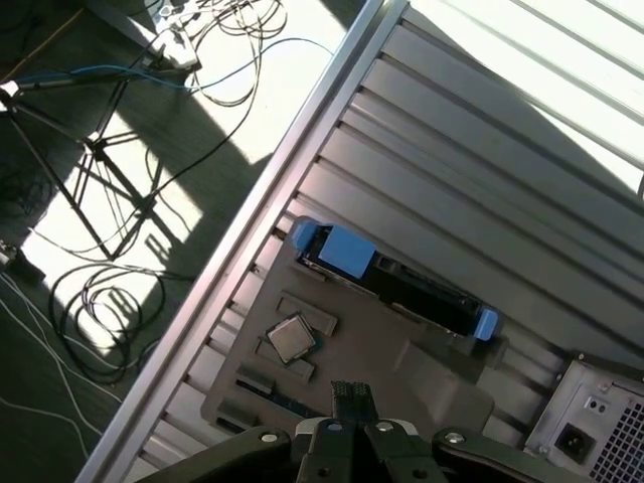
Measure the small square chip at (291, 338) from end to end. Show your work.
Actual size ≈ 3.5 cm
Opposite edges: (274, 349), (309, 328)
Apparent size = √((309 - 274)² + (349 - 328)²) = 41 px
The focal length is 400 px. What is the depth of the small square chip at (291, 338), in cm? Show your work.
Distance from the camera = focal length · actual size / apparent size = 400 · 3.5 / 41 = 34.1 cm
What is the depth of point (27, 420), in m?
1.189
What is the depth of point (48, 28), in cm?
119.4
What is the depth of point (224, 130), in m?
1.225
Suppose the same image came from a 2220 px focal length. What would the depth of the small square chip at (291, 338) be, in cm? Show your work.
Distance from the camera = focal length · actual size / apparent size = 2220 · 3.5 / 41 = 189.5 cm
